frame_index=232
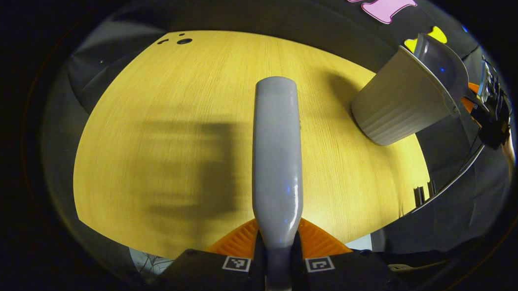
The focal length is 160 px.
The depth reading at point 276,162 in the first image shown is 10 cm.
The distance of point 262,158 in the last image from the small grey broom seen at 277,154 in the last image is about 1 cm.
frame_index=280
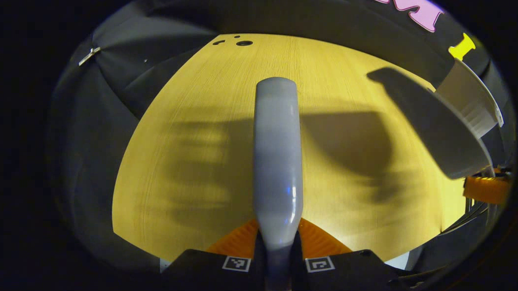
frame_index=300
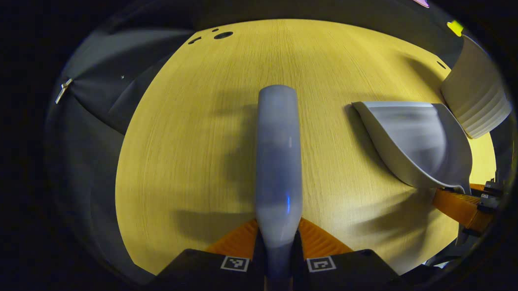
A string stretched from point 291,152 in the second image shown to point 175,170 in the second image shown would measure 19 cm.
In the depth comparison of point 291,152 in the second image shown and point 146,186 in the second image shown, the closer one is point 291,152 in the second image shown.
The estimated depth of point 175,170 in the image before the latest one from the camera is 21 cm.
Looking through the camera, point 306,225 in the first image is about 11 cm away.
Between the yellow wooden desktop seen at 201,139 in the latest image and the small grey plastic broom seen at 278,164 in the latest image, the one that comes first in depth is the small grey plastic broom.
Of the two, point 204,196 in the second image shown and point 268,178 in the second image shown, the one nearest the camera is point 268,178 in the second image shown.
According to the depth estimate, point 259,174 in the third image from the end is 10 cm from the camera.
